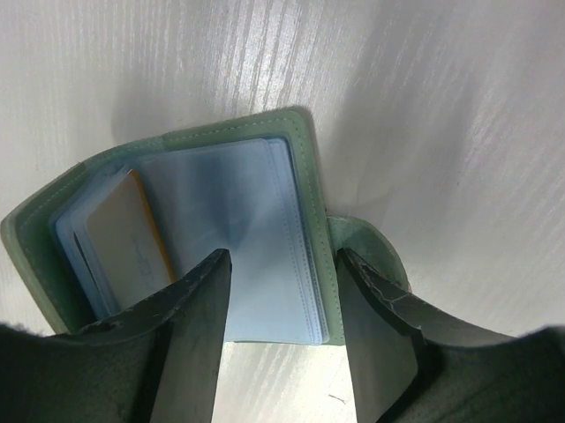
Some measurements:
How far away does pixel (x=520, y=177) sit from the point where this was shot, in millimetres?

Its depth is about 118 mm.

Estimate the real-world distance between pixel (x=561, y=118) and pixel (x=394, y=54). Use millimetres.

About 52 mm apart.

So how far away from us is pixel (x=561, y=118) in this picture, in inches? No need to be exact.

4 in.

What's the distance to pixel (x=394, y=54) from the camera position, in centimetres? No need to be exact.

It's 11 cm away.

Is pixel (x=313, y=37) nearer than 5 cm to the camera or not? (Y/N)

N

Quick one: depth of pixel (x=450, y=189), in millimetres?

Around 126 mm.

